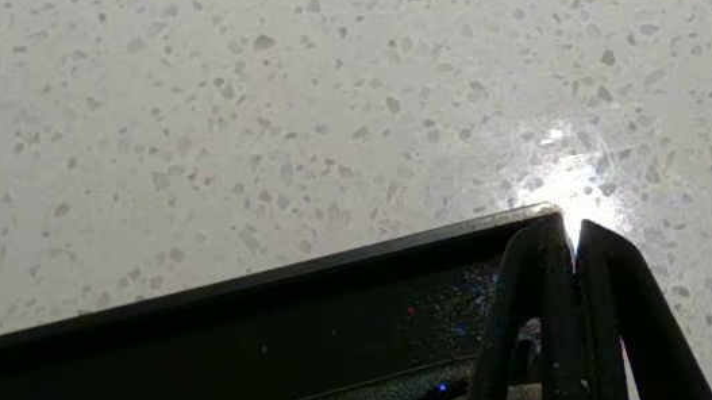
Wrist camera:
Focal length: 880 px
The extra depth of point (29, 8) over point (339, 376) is 13 centimetres.
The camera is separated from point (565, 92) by 24 centimetres.
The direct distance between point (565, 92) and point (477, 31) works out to 3 centimetres.
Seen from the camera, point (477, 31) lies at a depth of 25 centimetres.
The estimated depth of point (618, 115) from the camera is 23 centimetres.
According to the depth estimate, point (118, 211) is 26 centimetres from the camera.
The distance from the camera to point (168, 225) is 25 centimetres.
